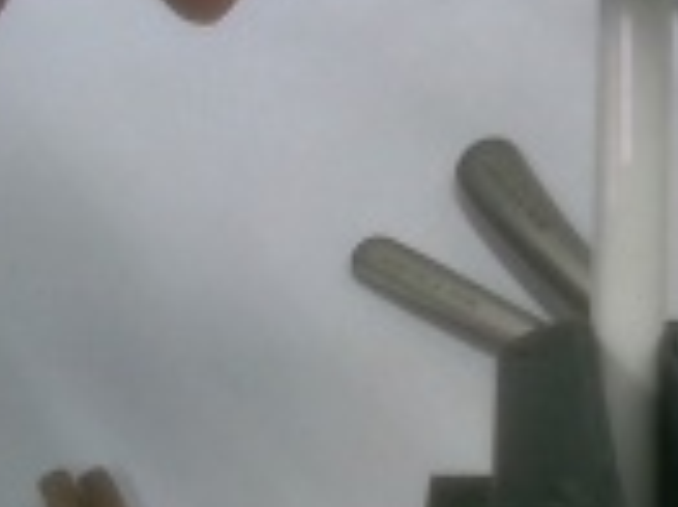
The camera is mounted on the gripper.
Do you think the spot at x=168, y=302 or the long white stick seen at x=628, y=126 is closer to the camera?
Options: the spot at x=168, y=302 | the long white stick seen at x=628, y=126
the long white stick seen at x=628, y=126
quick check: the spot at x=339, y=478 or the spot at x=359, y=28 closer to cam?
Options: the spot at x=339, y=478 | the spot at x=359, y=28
the spot at x=339, y=478
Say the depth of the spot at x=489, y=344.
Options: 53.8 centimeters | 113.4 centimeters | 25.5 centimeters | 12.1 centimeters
25.5 centimeters
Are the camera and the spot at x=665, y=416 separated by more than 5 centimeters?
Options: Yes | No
Yes
